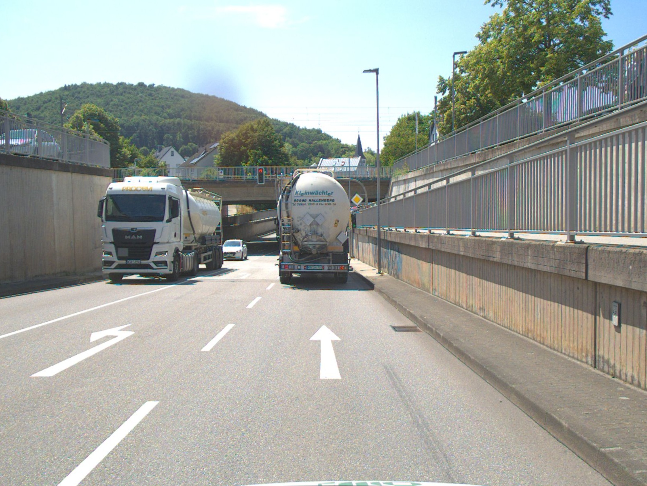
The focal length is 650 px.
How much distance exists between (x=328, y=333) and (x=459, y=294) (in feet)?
12.9

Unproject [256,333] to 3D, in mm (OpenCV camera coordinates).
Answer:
(-1136, 1450, 11085)

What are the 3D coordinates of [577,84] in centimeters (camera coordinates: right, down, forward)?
(648, -384, 1651)

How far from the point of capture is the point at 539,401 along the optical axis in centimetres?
581

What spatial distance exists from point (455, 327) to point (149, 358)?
15.7ft

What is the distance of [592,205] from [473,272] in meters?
5.28

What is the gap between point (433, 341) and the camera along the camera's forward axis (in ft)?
33.2

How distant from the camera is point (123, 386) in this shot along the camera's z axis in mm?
6873

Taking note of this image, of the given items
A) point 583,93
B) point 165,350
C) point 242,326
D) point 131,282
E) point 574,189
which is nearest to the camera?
point 574,189

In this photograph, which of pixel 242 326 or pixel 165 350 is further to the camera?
pixel 242 326

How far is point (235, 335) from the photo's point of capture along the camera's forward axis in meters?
10.7

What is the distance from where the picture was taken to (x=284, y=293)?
19572 mm

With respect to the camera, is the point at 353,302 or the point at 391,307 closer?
the point at 391,307

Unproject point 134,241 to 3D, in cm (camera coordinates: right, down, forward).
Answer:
(-697, -6, 2414)

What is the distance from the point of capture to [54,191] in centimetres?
2422

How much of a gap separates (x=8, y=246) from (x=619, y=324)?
1897cm

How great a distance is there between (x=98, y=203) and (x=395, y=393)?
25277mm

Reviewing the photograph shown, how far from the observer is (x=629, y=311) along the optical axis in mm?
6315

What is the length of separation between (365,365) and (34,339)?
540cm

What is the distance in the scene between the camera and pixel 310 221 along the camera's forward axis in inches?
845

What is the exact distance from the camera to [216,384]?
716cm

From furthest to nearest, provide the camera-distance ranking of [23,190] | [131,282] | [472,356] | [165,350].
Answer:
[131,282] → [23,190] → [165,350] → [472,356]

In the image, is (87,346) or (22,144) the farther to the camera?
(22,144)
